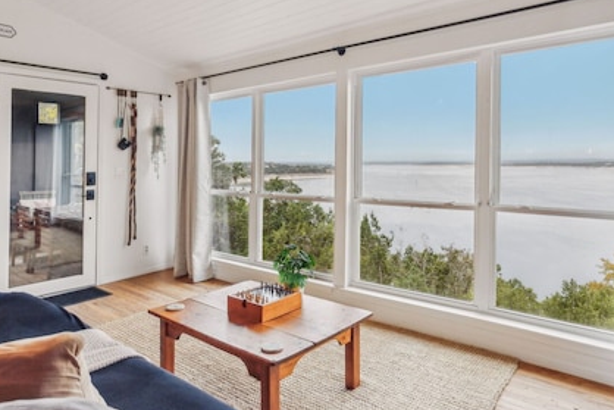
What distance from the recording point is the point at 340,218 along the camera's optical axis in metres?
3.53

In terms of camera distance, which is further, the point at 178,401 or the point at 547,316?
the point at 547,316

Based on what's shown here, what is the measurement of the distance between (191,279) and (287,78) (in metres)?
2.29

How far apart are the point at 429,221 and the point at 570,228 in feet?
3.07

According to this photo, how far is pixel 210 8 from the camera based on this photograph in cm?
329

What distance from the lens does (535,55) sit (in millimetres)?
2636

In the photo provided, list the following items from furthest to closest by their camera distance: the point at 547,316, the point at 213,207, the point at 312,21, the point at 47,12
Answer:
the point at 213,207
the point at 47,12
the point at 312,21
the point at 547,316

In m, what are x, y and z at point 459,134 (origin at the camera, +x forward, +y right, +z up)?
(2.99, 1.11, 0.52)

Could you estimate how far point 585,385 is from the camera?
2.38m

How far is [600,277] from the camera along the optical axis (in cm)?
252

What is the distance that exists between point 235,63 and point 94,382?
3312 mm

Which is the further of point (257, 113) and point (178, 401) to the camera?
point (257, 113)

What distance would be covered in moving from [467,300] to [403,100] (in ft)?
5.17

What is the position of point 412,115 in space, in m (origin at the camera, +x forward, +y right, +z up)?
(3.21, 0.82, 0.70)

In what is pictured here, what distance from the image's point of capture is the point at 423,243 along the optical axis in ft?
10.7

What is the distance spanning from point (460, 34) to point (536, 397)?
2.25m

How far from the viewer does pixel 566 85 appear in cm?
254

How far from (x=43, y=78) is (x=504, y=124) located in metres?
3.97

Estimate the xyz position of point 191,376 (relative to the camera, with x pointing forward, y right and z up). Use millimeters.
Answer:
(2518, -653, -973)

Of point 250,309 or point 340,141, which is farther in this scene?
point 340,141

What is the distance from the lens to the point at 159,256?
4940 millimetres

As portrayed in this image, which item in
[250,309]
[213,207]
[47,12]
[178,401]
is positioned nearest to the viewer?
[178,401]

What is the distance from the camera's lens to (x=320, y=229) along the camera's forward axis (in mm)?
3854
